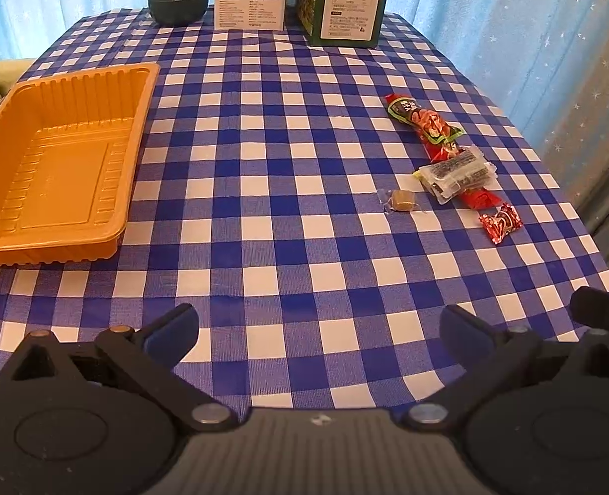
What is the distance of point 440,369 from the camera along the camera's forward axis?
10.82 inches

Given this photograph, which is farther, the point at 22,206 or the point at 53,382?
the point at 22,206

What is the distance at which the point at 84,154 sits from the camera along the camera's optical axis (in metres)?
0.38

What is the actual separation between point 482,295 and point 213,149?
1.064 ft

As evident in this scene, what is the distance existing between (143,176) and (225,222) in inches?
4.54

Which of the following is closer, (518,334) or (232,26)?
(518,334)

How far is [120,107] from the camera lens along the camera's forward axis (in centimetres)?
40.9

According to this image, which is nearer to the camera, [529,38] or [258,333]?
[258,333]

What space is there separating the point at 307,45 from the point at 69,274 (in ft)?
1.77

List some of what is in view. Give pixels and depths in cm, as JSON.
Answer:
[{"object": "tablecloth", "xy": [280, 151], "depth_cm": 41.1}]

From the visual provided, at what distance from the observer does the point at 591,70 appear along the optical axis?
82.9 cm

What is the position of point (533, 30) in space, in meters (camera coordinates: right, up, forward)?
(0.627, 0.582, 0.740)

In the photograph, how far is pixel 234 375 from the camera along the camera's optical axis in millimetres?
260

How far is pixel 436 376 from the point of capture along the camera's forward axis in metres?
0.27

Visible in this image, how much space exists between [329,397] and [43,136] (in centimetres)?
46.4

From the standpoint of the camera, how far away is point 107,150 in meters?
0.39

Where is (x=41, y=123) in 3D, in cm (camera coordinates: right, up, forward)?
(-36.1, 15.8, 38.9)

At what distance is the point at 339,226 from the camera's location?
356mm
